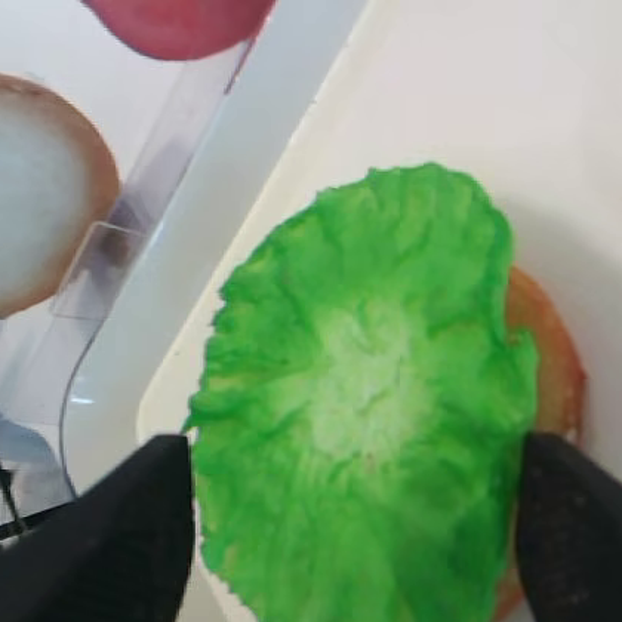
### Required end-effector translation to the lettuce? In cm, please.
right: 1.4 cm, up: 1.5 cm, forward: 2.4 cm

